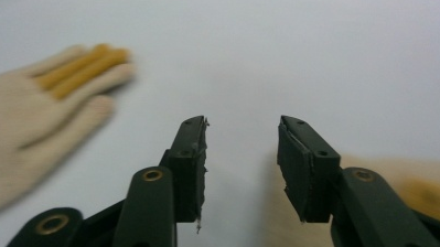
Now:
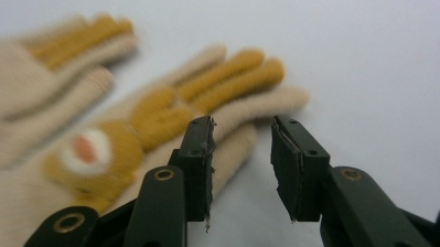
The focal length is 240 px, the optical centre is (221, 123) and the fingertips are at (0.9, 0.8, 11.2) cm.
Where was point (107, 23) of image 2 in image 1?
[107, 54]
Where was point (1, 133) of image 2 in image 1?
[17, 161]
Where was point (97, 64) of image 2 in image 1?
[99, 91]
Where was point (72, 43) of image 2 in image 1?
[74, 73]
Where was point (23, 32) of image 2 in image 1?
[27, 66]
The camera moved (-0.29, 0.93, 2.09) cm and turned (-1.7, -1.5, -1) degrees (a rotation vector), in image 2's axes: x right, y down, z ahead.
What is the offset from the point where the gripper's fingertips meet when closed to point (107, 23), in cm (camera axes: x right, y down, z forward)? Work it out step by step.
Same point in image 1: (107, 54)
Lens distortion: small
With the camera's turn undone = (107, 54) rotated by (1.7, 1.5, 1) degrees = (115, 45)
Shift in y = 45 - 23 = 22 px
Pixels from centre = 45 - 123 = -78 px
Depth = (focal length · move down - pixels from centre · move ahead) / shift = (240 · 0.93 - (-78) · 2.09) / 22 = (223.2 - (-163.02)) / 22 = 386.22 / 22 = 17.6 cm
Right of the camera = (x - centre x) · depth / focal length = (107 - 221) · 17.6 / 240 = -8.4 cm
Down from the camera = (y - centre y) · depth / focal length = (23 - 123) · 17.6 / 240 = -7.3 cm
Offset = (right, down, depth) - fingertips = (-8.4, -7.3, 17.6) - (0.9, 0.8, 11.2) = (-9.3, -8.1, 6.4) cm
Would the fingertips close on that exact spot? no
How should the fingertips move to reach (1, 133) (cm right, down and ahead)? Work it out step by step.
Same point in image 1: (17, 161)
Lens distortion: small
With the camera's turn undone = (17, 161) rotated by (1.7, 1.5, 1) degrees = (28, 150)
Shift in x = 28 - 1 = 27 px
Pixels from centre = 28 - 221 = -193 px
Depth = (focal length · move right - pixels from centre · move ahead) / shift = (240 · (-0.29) - (-193) · 2.09) / 27 = (-69.6 - (-403.37)) / 27 = 333.77 / 27 = 12.4 cm
Right of the camera ≈ -11.5 cm
Down from the camera ≈ 0.6 cm
Offset = (right, down, depth) - fingertips = (-11.5, 0.6, 12.4) - (0.9, 0.8, 11.2) = (-12.4, -0.2, 1.2) cm
Would the fingertips close on that exact spot? no
